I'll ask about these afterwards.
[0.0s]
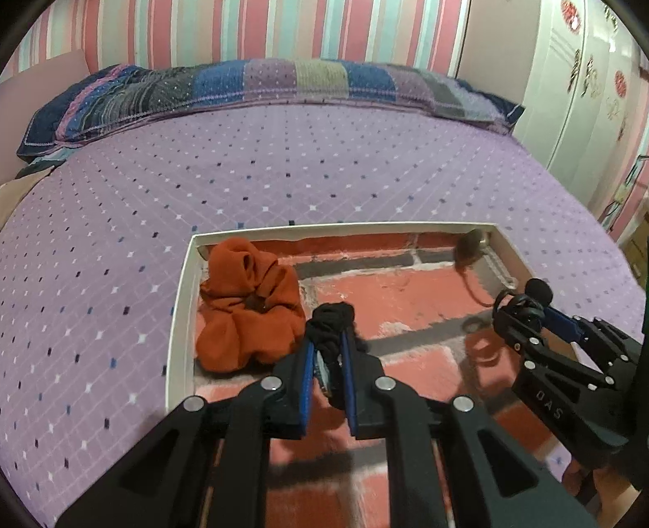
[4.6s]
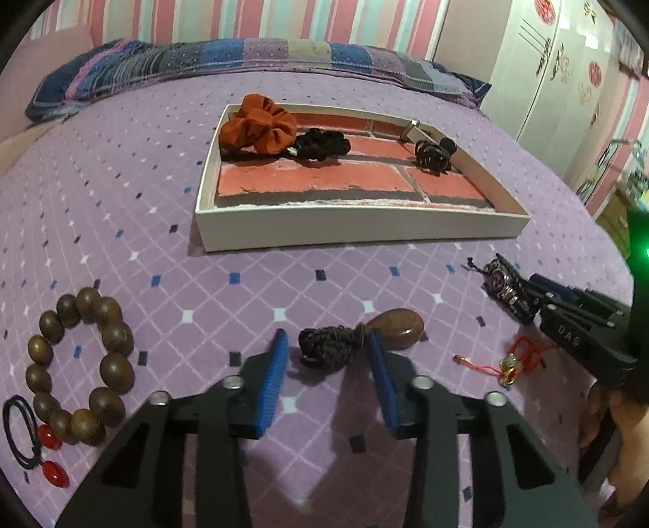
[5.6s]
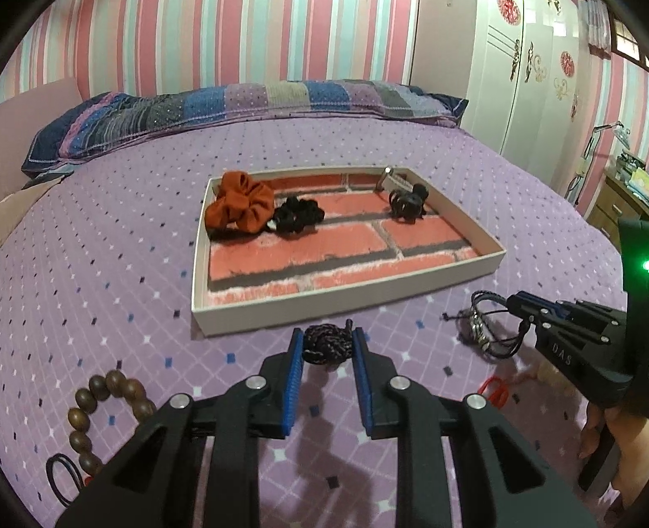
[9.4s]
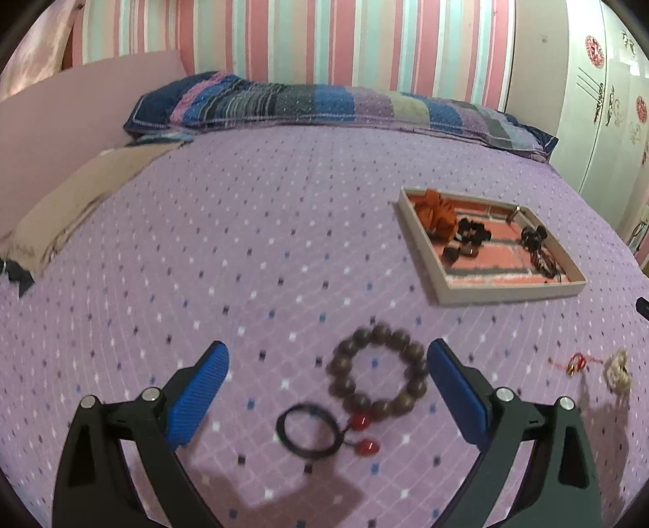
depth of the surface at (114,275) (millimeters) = 296
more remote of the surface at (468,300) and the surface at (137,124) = surface at (137,124)
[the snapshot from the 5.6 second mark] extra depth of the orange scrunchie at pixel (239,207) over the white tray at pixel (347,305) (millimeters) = 36
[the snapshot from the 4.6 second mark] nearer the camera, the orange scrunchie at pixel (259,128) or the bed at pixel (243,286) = bed
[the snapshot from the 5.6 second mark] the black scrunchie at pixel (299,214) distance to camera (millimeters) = 296
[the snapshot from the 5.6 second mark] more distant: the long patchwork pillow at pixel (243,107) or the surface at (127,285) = long patchwork pillow at pixel (243,107)
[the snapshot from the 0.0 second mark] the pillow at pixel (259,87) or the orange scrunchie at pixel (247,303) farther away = pillow
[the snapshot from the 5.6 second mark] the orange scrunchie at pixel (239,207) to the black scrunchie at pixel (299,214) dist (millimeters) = 76
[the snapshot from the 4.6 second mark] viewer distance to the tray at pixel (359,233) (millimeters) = 178
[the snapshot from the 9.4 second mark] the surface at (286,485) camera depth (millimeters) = 139
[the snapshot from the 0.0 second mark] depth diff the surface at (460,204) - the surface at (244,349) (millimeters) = 203
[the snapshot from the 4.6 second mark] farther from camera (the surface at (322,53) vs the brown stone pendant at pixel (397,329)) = surface at (322,53)
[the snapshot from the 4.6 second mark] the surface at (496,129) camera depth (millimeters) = 773
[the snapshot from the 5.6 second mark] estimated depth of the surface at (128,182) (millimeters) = 424
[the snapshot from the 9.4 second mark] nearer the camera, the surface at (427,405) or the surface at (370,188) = surface at (427,405)
